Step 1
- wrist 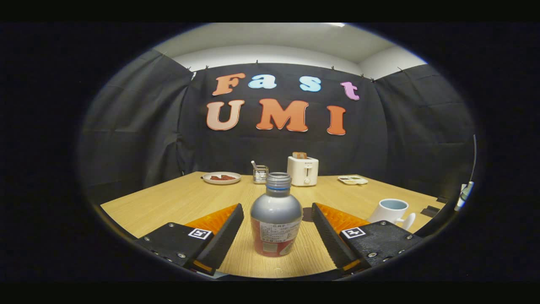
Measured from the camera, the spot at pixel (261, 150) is 1024 mm away.
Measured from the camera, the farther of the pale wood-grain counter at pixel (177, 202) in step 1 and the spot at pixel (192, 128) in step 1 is the spot at pixel (192, 128) in step 1.
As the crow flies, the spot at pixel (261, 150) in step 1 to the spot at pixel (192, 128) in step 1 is 648 mm.
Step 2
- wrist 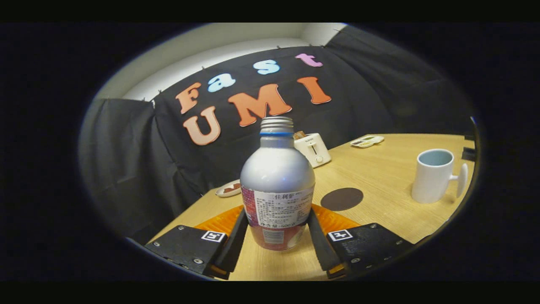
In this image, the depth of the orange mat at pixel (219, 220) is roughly 101 mm.
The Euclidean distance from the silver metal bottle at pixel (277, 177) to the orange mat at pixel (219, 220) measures 68 mm.
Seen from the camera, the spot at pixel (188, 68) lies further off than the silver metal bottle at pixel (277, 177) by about 794 mm.
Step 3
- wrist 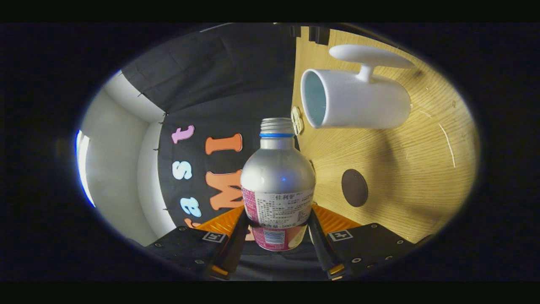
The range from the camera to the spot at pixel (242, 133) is 974 mm.
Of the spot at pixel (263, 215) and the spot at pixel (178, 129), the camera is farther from the spot at pixel (178, 129).
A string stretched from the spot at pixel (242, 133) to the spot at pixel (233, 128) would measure 91 mm.
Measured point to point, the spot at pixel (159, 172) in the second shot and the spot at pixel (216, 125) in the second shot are 678 mm apart.
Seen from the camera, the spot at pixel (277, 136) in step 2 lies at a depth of 101 mm.
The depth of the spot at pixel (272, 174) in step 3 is 94 mm.
